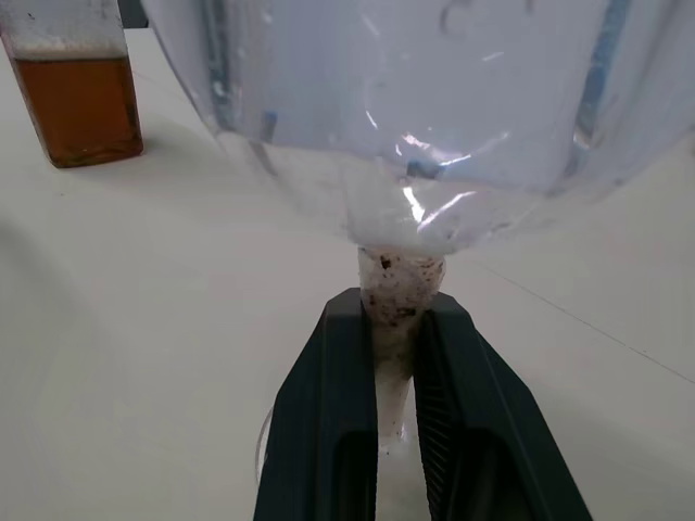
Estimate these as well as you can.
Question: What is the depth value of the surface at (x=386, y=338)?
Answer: About 0.079 meters from the camera.

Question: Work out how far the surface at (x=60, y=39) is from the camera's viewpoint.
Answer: The surface at (x=60, y=39) sits about 0.237 meters away.

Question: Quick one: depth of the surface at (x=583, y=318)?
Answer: Close to 0.187 meters.

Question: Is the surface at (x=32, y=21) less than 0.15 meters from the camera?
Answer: no

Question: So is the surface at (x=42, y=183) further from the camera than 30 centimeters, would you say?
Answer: no

